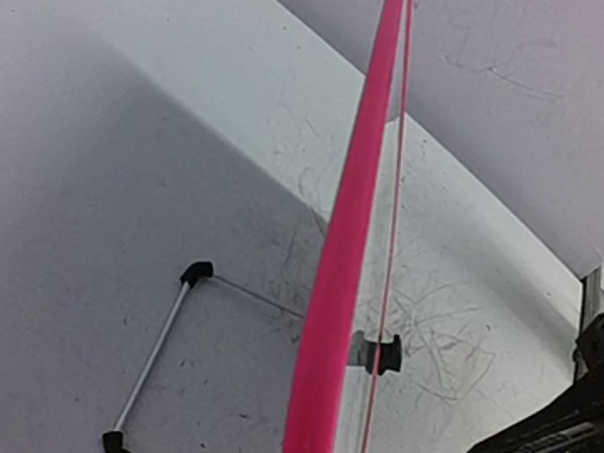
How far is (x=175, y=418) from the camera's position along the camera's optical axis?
0.321m

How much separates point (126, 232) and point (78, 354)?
0.324ft

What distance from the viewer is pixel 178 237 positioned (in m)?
0.404

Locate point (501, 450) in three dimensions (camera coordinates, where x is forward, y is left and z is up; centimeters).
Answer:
(20.0, -7.6, -8.6)

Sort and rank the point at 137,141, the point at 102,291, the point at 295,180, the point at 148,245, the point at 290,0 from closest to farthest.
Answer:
1. the point at 102,291
2. the point at 148,245
3. the point at 137,141
4. the point at 295,180
5. the point at 290,0

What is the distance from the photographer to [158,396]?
324mm

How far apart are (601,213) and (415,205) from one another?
28.7 cm

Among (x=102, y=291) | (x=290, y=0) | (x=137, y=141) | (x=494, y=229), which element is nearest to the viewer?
(x=102, y=291)

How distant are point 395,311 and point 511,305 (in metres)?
0.178

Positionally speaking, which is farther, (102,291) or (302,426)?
(102,291)

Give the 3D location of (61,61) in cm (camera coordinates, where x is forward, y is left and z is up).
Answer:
(44.4, 20.3, 13.8)

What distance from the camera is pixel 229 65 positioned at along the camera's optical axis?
565 mm

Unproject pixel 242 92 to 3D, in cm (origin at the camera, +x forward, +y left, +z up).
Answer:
(55.1, 5.8, 13.1)

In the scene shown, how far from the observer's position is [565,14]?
596mm

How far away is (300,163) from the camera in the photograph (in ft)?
1.740

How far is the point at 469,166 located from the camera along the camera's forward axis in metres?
0.737

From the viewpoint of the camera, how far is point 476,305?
21.41 inches

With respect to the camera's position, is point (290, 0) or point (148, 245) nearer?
point (148, 245)

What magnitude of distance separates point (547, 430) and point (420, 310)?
11.62 inches

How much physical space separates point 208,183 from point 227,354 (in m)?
0.147

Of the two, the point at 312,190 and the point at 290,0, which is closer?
the point at 312,190

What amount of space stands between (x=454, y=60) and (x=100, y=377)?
564 millimetres

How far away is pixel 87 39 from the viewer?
47.7cm
